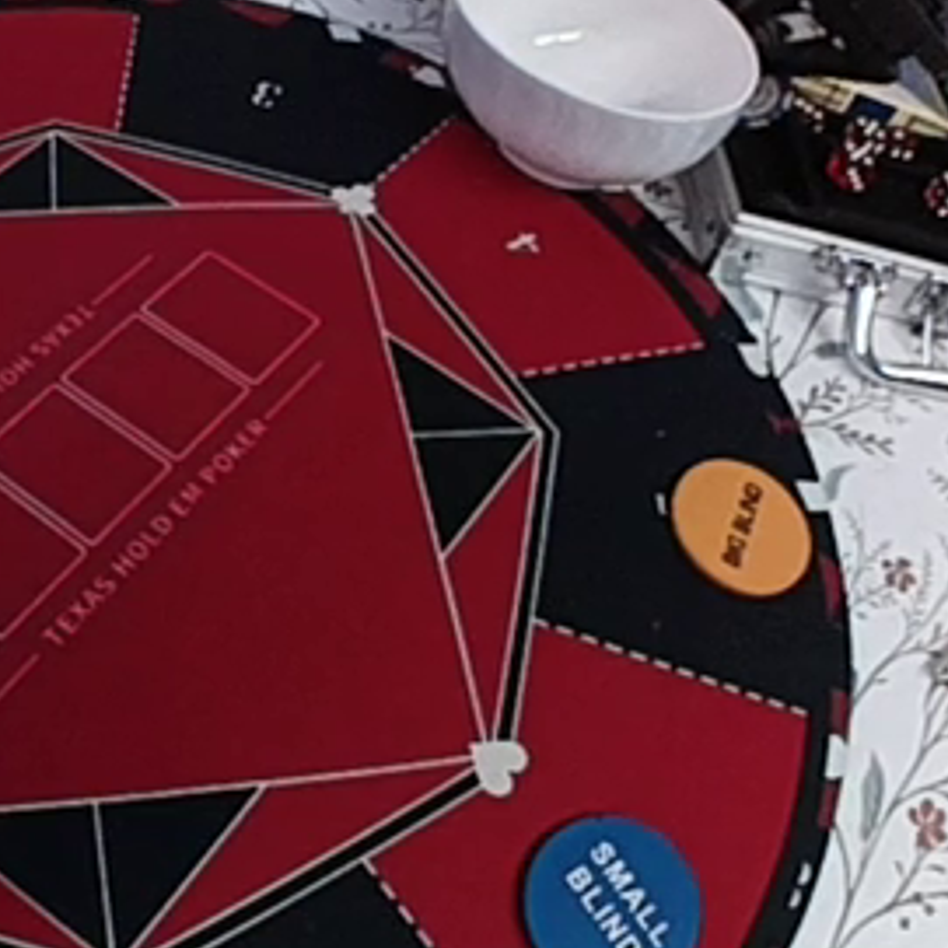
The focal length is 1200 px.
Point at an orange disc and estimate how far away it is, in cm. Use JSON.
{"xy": [739, 529], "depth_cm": 36.0}
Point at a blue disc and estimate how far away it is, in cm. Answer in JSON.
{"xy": [613, 907], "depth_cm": 28.9}
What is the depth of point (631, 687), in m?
0.326
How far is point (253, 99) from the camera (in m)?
0.429
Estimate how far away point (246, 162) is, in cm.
41.1
